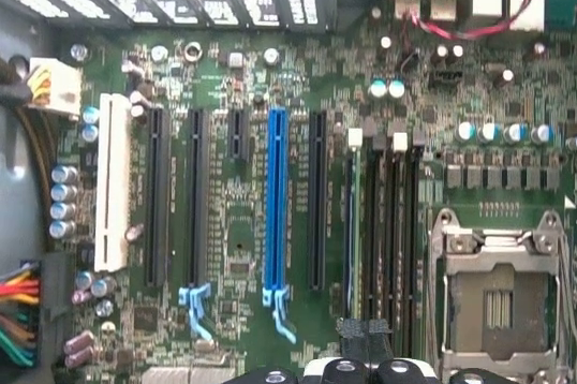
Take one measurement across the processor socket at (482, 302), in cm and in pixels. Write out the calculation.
Physical size ~ 7.1 cm
Edge pixels: (429, 301), (560, 304)
Apparent size = sqrt((560 - 429)**2 + (304 - 301)**2) = 131 px
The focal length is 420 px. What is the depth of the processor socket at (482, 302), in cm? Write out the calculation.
Depth = focal length * physical size / apparent size = 420 * 7.1 / 131 = 22.8 cm
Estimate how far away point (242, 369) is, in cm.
21.6
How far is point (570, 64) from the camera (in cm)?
22.6
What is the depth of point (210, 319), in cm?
21.7
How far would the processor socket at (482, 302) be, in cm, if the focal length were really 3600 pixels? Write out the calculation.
Depth = focal length * physical size / apparent size = 3600 * 7.1 / 131 = 195.1 cm
